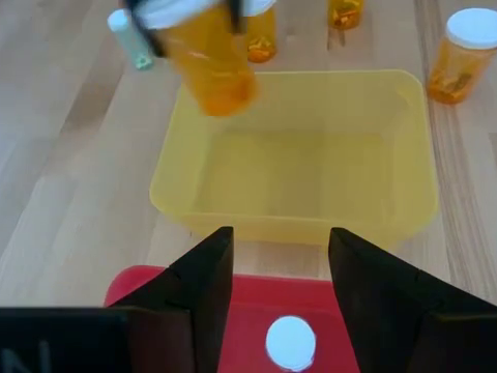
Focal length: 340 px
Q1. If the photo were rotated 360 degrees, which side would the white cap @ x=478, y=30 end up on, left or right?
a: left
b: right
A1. b: right

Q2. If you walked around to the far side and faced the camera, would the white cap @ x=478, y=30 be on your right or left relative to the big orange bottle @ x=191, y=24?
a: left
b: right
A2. a: left

